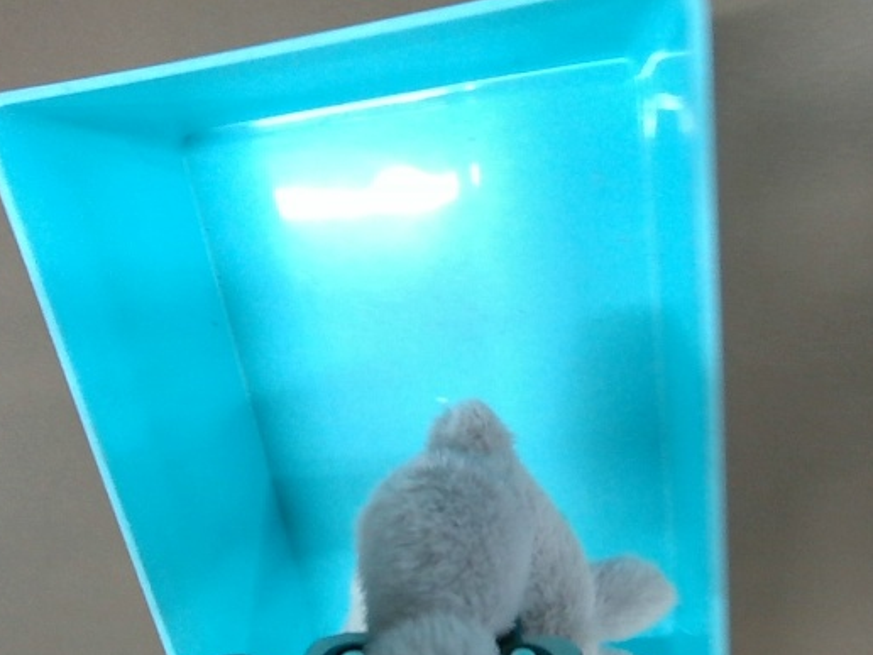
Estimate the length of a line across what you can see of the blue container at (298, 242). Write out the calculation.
Real span ≈ 24.4 cm
Edge pixels: (59, 356), (718, 333)
Apparent span = √((718 − 59)² + (356 − 333)²) = 659 px
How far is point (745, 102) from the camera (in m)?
0.276
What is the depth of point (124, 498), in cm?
27.4
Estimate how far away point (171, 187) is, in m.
0.309
